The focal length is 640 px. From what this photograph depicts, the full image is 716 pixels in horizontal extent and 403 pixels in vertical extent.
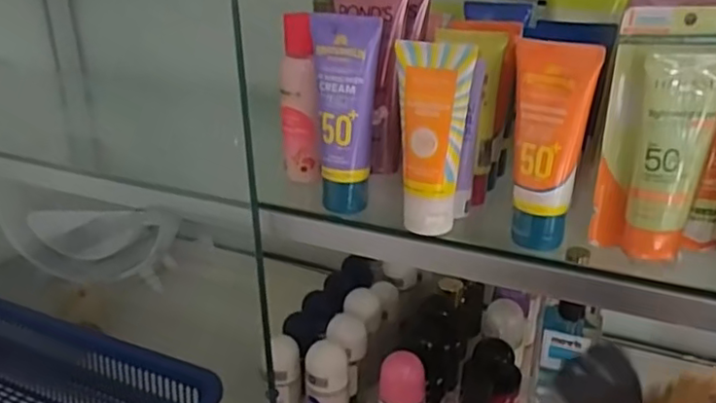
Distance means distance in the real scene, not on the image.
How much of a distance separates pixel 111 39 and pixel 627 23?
83.6 centimetres

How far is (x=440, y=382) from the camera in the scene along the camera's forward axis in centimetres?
58.5

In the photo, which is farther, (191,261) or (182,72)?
(182,72)

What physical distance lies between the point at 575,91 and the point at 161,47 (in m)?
0.84

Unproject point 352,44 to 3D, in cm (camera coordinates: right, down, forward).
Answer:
(-0.4, -10.5, 42.5)

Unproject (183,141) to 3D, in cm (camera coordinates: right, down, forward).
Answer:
(-30.1, -10.3, 109.7)

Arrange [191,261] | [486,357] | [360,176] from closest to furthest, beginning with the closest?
[360,176] < [486,357] < [191,261]

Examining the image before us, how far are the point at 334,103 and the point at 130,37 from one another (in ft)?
2.29

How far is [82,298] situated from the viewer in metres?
0.75

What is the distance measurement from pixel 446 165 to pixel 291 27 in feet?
0.57

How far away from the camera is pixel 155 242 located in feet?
2.77

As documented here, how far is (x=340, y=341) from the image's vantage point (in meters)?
0.58

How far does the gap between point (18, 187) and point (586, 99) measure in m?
0.69

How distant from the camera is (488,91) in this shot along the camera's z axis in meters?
0.44

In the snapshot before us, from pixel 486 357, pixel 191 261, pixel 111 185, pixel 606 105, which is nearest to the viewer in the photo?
pixel 606 105

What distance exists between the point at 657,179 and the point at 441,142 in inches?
4.99

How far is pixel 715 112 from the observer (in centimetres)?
34.5

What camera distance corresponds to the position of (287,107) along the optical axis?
1.632 ft

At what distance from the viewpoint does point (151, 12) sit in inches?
40.29

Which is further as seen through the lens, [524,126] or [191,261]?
[191,261]

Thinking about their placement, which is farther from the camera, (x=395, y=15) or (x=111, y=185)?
(x=111, y=185)

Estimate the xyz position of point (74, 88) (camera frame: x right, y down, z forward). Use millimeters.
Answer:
(-425, -170, 956)

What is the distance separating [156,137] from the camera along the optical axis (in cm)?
106.3
